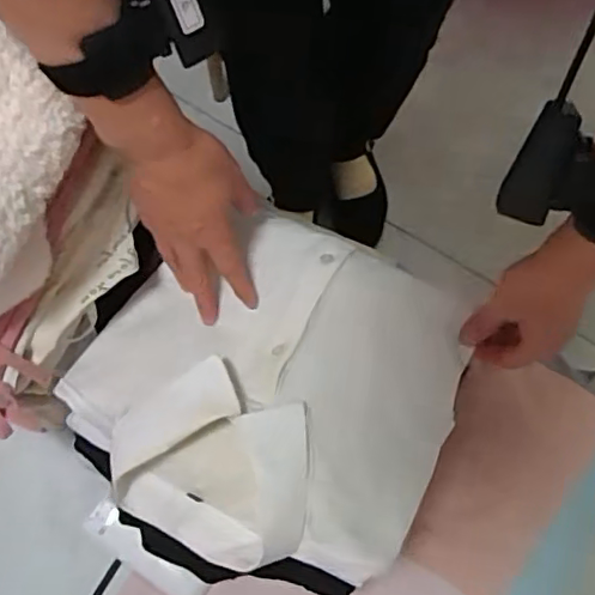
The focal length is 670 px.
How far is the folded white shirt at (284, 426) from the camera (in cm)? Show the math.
Edge pixels: (71, 365), (415, 517)
Real size ≈ 29.9 cm
Size in pixels = √((415 − 71)² + (517 − 365)²) = 376 px
Distance from the camera = focal length × real size ÷ size in pixels = 670 × 29.9 ÷ 376 = 53.3 cm
